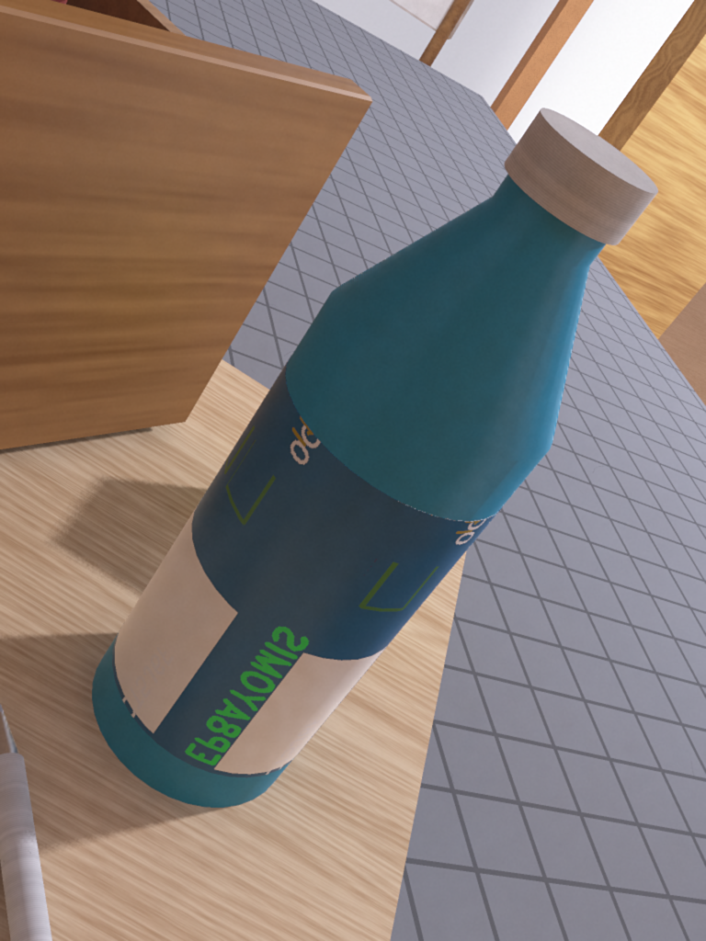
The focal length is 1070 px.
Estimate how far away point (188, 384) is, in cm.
40.0
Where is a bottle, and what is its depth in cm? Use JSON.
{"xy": [364, 476], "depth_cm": 23.3}
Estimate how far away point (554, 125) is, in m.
0.21
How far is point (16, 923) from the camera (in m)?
0.24
